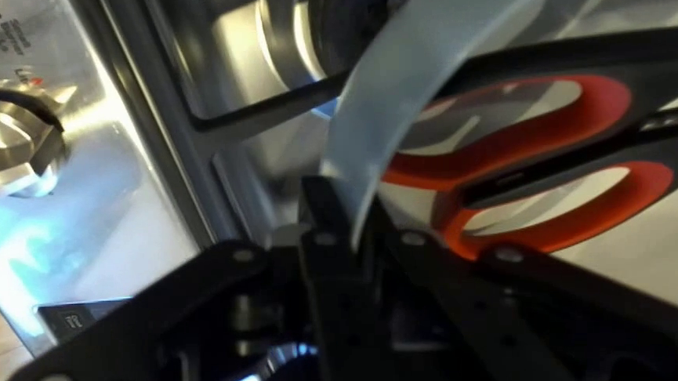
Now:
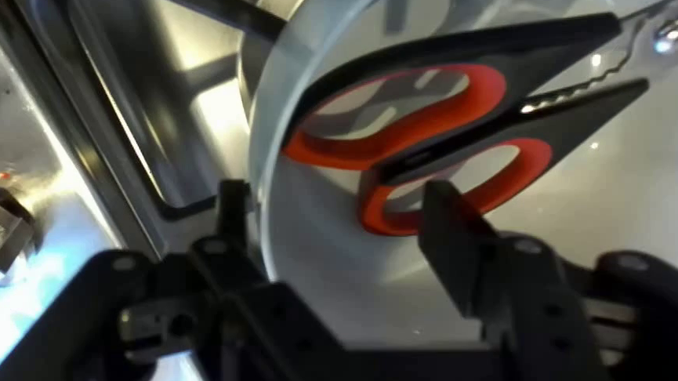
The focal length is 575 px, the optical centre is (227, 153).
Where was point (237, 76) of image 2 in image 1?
[259, 0]
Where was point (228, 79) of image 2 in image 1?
[249, 2]
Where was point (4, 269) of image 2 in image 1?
[39, 172]
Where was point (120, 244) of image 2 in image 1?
[147, 156]
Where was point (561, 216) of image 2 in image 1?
hidden
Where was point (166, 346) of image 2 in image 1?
on the gripper
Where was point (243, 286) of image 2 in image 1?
on the gripper
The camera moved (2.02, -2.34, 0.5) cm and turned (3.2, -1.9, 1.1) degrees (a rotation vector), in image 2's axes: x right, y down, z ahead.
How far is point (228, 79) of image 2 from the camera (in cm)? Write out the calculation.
Same point in image 1: (249, 2)
Lens distortion: small
With the camera's turn undone = (249, 2) rotated by (-3.2, 1.9, -1.1) degrees = (265, 35)
Disparity in y = 35 - 79 = -44 px
Pixels from centre = 35 - 153 = -118 px
Depth = (focal length * move down - pixels from centre * move ahead) / disparity = (575 * (-2.34) - (-118) * 0.5) / (-44) = (-1345.5 - (-59)) / (-44) = -1286.5 / (-44) = 29.2 cm
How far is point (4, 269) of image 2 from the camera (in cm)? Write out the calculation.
Same point in image 1: (39, 172)
Lens distortion: small
With the camera's turn undone = (39, 172) rotated by (-3.2, 1.9, -1.1) degrees = (60, 207)
Disparity in y = 207 - 269 = -62 px
Pixels from centre = 207 - 153 = 54 px
Depth = (focal length * move down - pixels from centre * move ahead) / disparity = (575 * (-2.34) - 54 * 0.5) / (-62) = (-1345.5 - 27) / (-62) = -1372.5 / (-62) = 22.1 cm
